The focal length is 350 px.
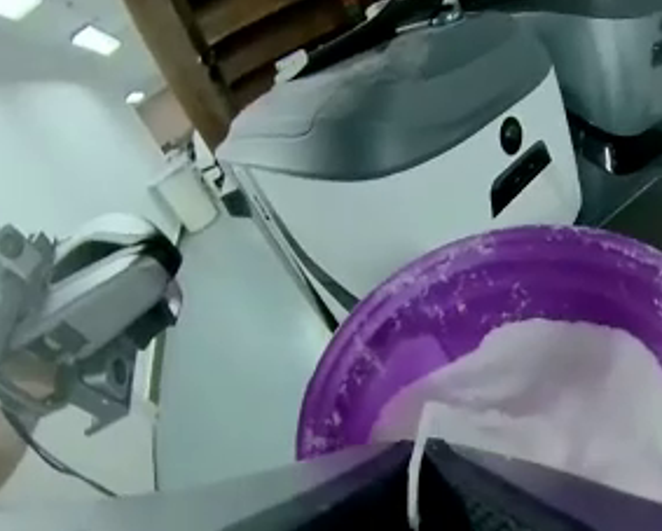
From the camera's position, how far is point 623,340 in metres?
0.125

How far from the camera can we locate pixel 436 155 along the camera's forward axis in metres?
0.395

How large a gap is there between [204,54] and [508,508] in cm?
148.4

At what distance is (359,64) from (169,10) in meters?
1.057

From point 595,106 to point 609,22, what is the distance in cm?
20.2

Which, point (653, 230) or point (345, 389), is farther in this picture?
point (653, 230)

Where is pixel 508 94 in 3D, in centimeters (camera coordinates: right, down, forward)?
(22.8, -23.5, 40.6)

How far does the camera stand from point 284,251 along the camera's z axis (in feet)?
2.388

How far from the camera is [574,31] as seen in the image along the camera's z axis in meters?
0.574

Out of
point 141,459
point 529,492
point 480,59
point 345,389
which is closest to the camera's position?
point 529,492

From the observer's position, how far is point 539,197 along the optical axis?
19.02 inches

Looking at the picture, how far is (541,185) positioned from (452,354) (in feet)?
1.394

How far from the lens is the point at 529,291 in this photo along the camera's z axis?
16.6 centimetres

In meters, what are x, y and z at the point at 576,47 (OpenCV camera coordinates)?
(0.523, -0.507, 0.593)

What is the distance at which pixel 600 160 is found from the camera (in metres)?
0.694

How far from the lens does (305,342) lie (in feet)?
5.321

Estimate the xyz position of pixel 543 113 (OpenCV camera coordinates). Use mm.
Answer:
(312, -238, 446)

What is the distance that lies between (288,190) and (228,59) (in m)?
1.208

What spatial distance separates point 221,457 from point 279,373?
41.7 cm

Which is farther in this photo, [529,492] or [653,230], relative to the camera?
[653,230]

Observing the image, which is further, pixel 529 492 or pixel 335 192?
pixel 335 192

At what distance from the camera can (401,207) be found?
0.421 m

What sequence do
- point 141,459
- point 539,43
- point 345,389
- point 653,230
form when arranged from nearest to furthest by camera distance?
point 345,389
point 653,230
point 539,43
point 141,459
